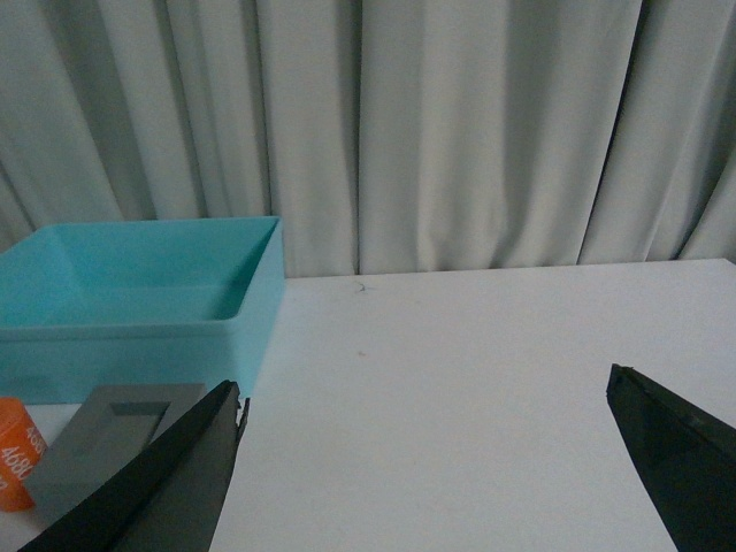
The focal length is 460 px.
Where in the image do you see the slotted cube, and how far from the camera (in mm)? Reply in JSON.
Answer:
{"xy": [109, 442], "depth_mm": 334}

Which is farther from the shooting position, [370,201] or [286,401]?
[370,201]

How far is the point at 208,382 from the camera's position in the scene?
1.442 ft

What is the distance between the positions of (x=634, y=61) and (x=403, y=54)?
263 mm

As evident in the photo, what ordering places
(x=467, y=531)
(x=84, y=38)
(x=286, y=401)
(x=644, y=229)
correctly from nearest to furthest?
(x=467, y=531) → (x=286, y=401) → (x=84, y=38) → (x=644, y=229)

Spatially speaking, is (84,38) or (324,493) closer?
(324,493)

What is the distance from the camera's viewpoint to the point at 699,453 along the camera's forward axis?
0.076m

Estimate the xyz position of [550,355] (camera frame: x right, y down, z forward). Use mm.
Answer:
(201, 83, 507)

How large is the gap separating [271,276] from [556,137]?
1.252 ft

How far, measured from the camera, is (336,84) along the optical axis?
0.524m

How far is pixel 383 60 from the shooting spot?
49.6cm

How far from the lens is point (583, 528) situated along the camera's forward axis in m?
0.339

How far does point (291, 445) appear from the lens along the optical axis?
41.1 centimetres

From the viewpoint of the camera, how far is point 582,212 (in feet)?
2.023

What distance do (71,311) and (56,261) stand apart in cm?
6.9

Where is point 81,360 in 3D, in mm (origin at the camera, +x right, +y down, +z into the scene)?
(-269, 74, 424)

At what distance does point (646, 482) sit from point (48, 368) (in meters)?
0.496

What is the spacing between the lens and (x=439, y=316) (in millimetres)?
576
